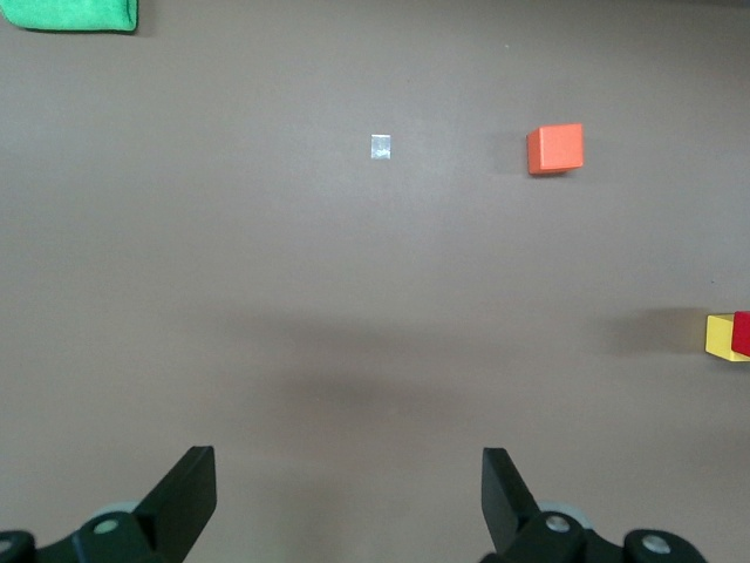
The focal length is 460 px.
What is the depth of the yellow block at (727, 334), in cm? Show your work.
Real size ≈ 5.5 cm
Edge pixels: (727, 314), (727, 359)
Apparent size = 359 − 314 = 45 px
Depth = focal length × real size ÷ apparent size = 460 × 5.5 ÷ 45 = 56.2 cm
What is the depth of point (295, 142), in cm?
57.5
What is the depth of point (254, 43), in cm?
56.0
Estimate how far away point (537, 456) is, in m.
0.622
